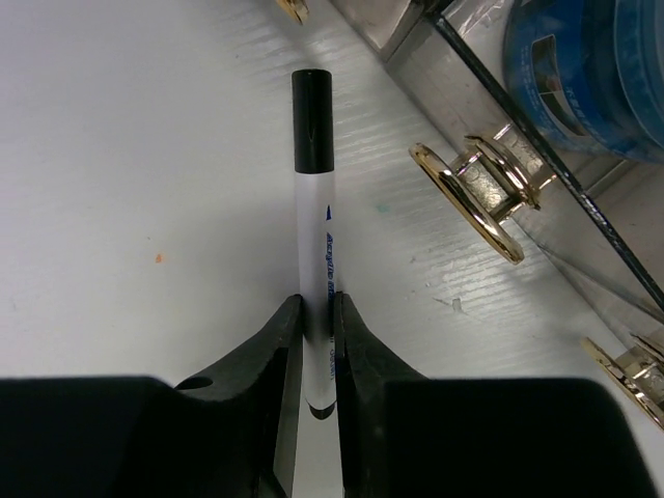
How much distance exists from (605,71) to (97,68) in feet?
0.459

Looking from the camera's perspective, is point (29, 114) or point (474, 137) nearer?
point (474, 137)

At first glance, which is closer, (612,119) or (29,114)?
(612,119)

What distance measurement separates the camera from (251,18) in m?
0.125

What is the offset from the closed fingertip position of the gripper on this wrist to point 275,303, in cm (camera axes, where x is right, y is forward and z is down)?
(-1.6, 0.2, 0.0)

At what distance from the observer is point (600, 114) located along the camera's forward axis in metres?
0.092

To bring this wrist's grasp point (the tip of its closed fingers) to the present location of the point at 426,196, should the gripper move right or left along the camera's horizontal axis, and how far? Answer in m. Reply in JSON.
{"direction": "right", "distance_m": 0.037}

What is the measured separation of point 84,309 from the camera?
15.2 centimetres

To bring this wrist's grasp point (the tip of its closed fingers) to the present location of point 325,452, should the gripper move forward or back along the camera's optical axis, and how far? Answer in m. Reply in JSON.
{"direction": "forward", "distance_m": 0.022}

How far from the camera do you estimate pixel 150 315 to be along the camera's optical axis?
153 mm

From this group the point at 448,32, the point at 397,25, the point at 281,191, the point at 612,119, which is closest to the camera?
the point at 448,32

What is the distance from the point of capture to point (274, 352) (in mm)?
94

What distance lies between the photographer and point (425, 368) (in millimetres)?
159

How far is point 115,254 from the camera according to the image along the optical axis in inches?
5.75

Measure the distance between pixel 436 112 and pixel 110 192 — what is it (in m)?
0.112

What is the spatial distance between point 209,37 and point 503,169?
96mm

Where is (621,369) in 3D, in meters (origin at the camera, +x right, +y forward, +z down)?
(0.083, 0.117, 0.034)

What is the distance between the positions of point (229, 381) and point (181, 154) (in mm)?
89

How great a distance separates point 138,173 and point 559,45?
5.06 inches

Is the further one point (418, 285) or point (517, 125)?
point (418, 285)

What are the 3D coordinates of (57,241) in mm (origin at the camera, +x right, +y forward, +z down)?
(-98, 145, -4)

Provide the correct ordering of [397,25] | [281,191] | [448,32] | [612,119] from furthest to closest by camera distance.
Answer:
1. [281,191]
2. [397,25]
3. [612,119]
4. [448,32]

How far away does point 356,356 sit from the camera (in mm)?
90

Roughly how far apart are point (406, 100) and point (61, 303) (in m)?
0.143

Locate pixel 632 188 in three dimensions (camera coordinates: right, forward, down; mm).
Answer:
(102, 138, -22)

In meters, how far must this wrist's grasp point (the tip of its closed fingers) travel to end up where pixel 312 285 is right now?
0.014

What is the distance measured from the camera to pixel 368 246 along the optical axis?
14.5 centimetres
